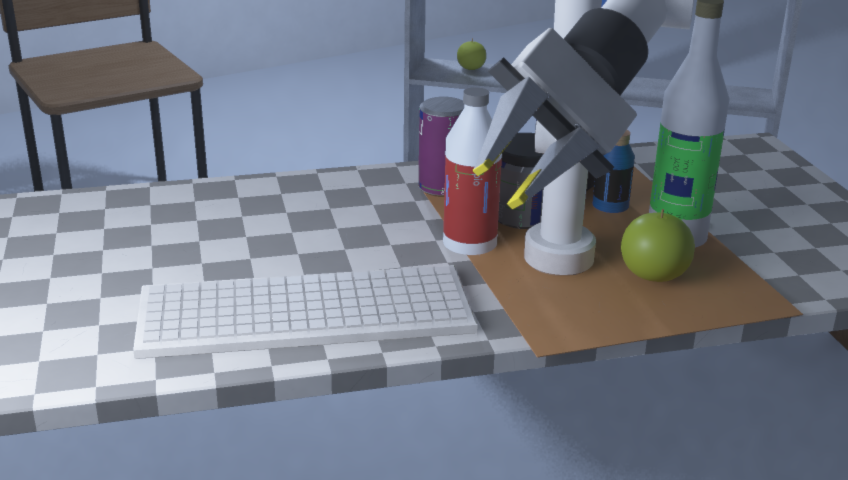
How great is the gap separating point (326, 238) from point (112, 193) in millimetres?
321

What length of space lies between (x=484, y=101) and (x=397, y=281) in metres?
0.230

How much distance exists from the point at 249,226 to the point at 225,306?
8.71 inches

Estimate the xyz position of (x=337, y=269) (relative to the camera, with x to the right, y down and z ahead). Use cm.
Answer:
(-10.3, 3.5, 126.8)

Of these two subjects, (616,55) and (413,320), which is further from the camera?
(413,320)

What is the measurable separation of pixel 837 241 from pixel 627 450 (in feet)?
3.370

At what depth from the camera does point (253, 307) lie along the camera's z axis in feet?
3.814

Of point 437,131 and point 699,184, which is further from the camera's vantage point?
point 437,131

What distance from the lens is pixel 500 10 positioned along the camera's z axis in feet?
16.181

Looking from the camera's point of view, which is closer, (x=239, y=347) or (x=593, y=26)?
(x=593, y=26)

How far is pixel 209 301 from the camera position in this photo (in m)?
1.166

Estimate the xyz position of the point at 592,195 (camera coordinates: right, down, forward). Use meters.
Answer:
(0.230, -0.061, 1.457)

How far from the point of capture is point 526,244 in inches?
50.23

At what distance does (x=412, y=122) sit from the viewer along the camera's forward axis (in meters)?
2.625

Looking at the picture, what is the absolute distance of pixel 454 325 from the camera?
3.739ft

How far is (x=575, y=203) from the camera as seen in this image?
1.233 metres

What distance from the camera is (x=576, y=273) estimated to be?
4.126ft

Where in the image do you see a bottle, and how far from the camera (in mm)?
(617, 181), 1389 mm
